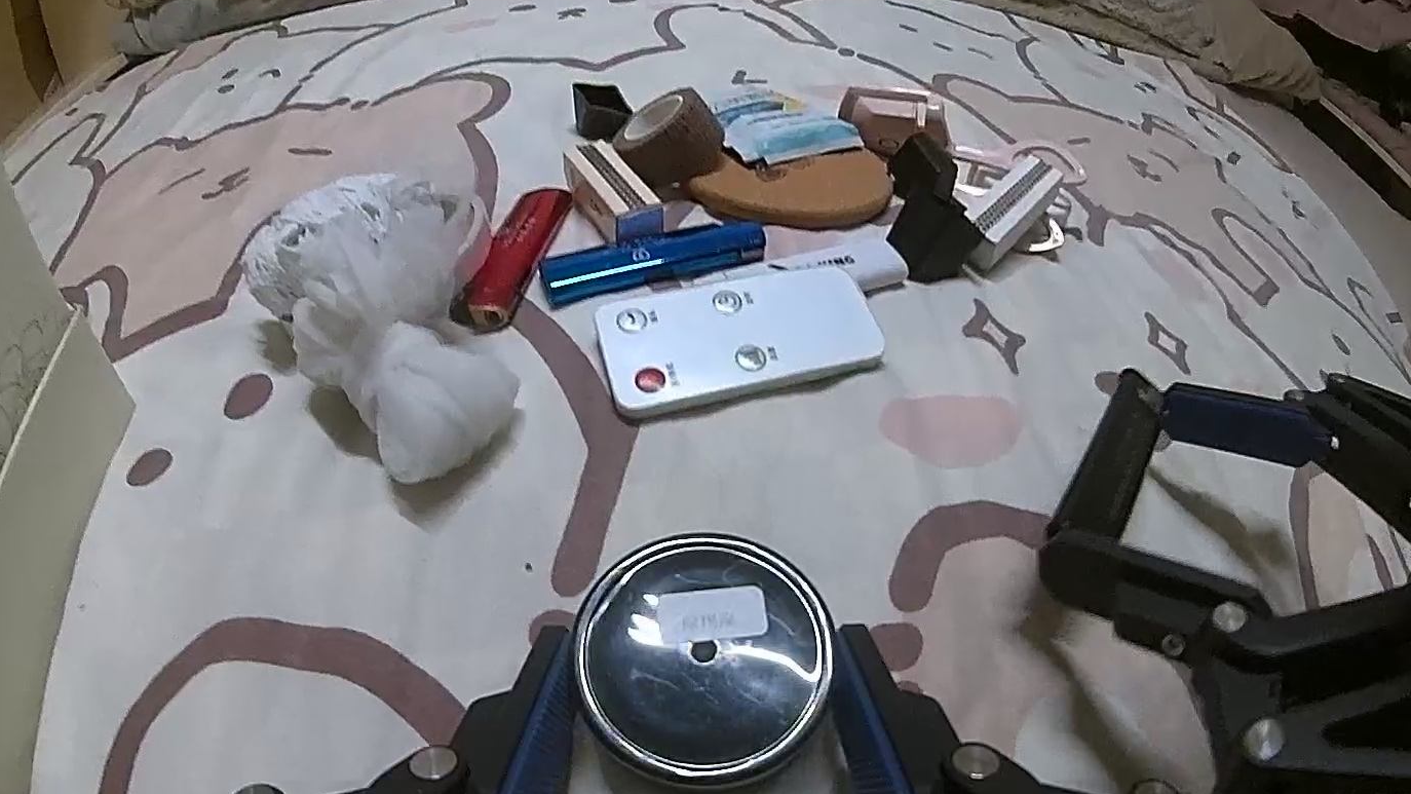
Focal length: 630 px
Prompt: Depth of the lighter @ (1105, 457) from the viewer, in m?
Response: 0.136 m

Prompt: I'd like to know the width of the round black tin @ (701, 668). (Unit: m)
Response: 0.046 m

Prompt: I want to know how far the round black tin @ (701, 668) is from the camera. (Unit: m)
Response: 0.107 m

